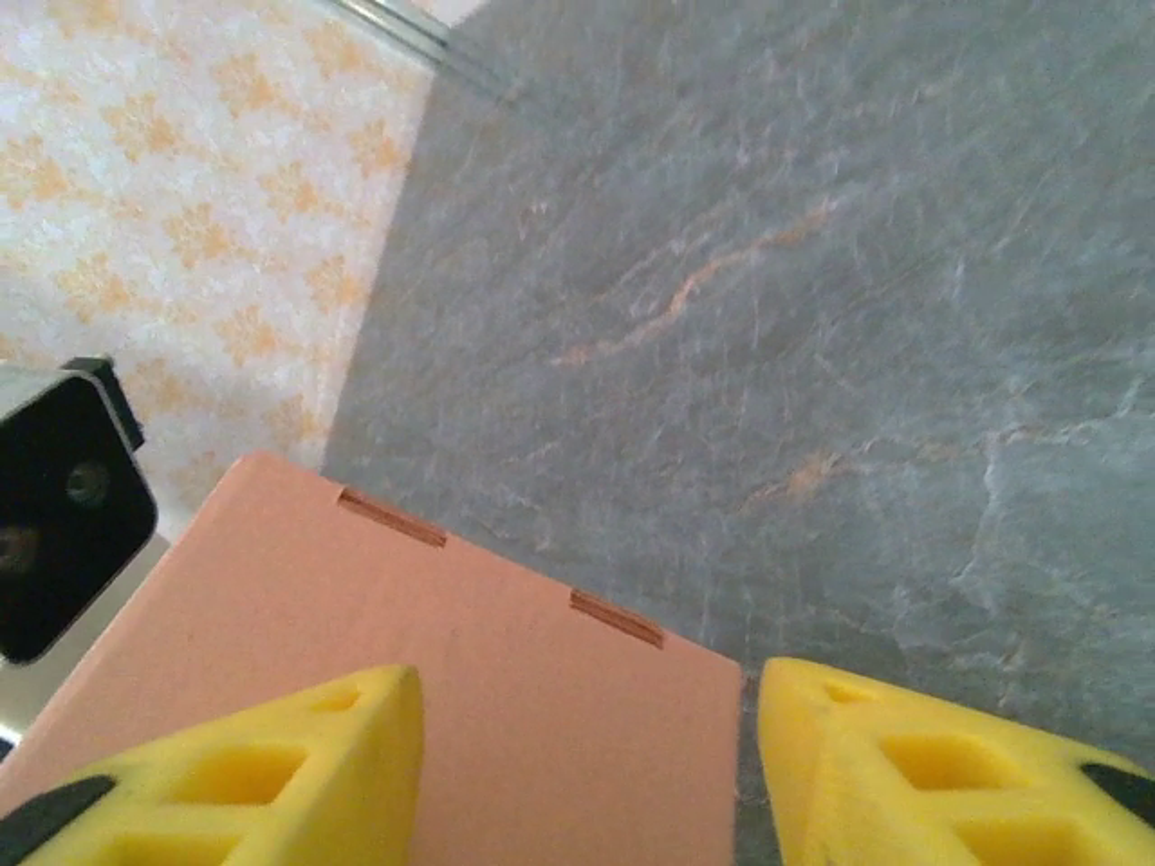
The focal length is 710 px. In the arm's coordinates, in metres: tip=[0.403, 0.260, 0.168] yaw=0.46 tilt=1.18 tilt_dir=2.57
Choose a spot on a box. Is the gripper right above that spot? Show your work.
Box: at (453, 693)
Going straight down, the gripper lands at: (1045, 730)
Offset right in the image: about -0.026 m
Offset up in the image: about 0.002 m
Image right, in the arm's axes = (cos(yaw), sin(yaw)) = (cos(0.46), sin(0.46)) = (0.896, 0.444)
Image up, in the arm's axes = (-sin(yaw), cos(yaw)) = (-0.444, 0.896)
Move = offset right * image right + offset up * image up = -0.026 * (0.896, 0.444) + 0.002 * (-0.444, 0.896) = (-0.024, -0.010) m
Goal = tip + move = (0.403, 0.260) + (-0.024, -0.010) = (0.379, 0.250) m
Length of the move = sqrt((-0.024)^2 + (-0.010)^2) = 0.026 m
Lined up (within 0.02 m)? 0.026 >= 0.02, so no
